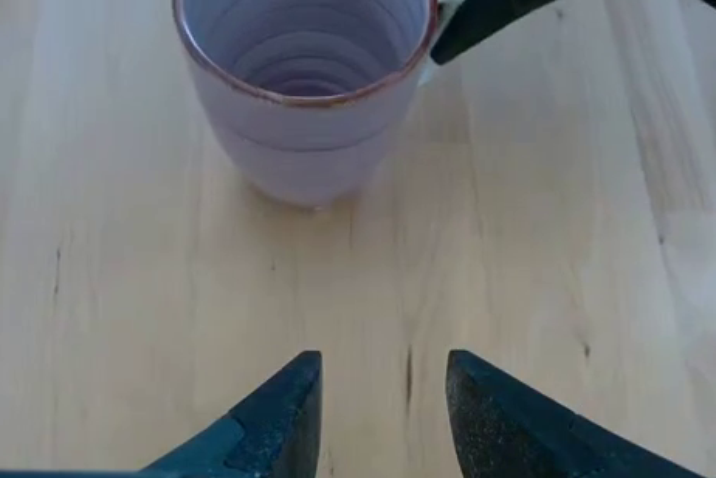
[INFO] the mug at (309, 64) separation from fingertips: 7 inches
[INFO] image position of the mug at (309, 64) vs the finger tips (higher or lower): higher
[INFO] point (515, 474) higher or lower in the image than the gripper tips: lower
